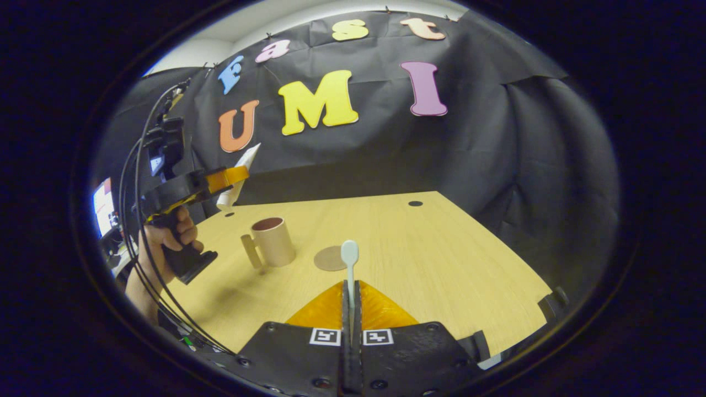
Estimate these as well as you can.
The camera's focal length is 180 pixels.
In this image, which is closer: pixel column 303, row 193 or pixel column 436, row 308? pixel column 436, row 308
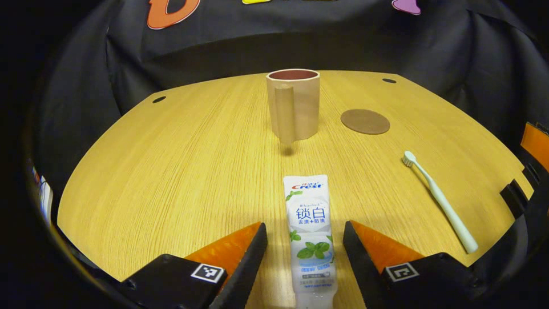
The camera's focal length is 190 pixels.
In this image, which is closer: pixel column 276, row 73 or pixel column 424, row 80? pixel column 276, row 73
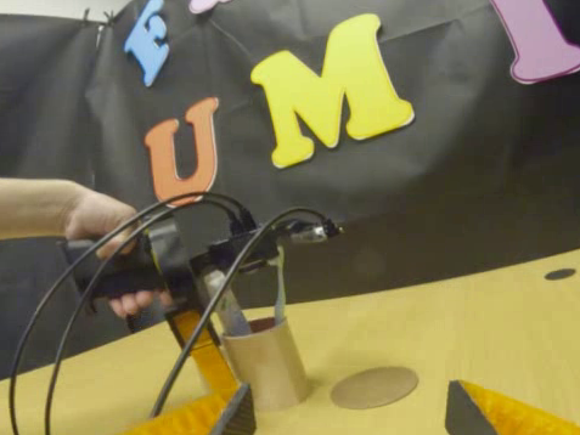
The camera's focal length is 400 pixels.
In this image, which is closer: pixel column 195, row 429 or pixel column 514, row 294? pixel column 195, row 429
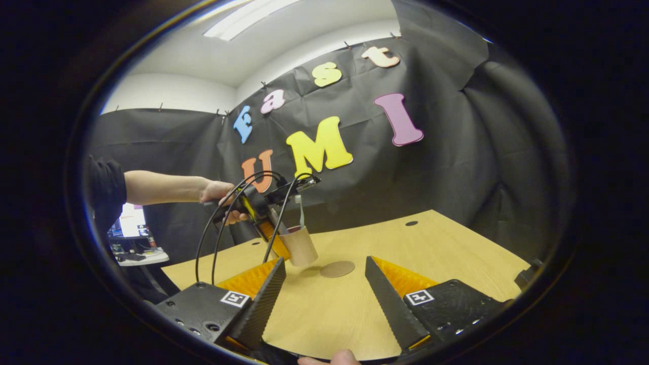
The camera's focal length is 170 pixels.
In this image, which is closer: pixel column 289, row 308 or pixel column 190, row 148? pixel column 289, row 308
